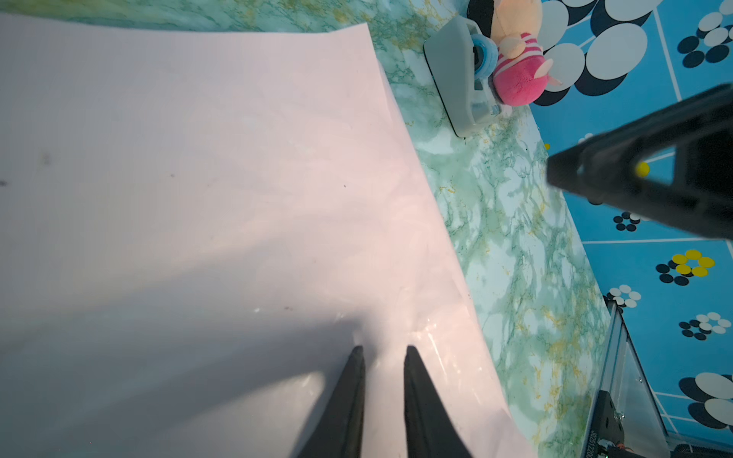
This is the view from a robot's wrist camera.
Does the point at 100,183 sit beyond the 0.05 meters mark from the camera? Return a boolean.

True

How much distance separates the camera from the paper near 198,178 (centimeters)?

Maybe 9.8 centimeters.

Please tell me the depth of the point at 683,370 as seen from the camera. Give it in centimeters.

About 49.2 centimeters from the camera.

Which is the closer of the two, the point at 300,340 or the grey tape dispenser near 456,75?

I'd say the point at 300,340.

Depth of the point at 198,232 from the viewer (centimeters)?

That's 9.0 centimeters.

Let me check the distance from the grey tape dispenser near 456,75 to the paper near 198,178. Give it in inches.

Straight line: 10.8 inches.

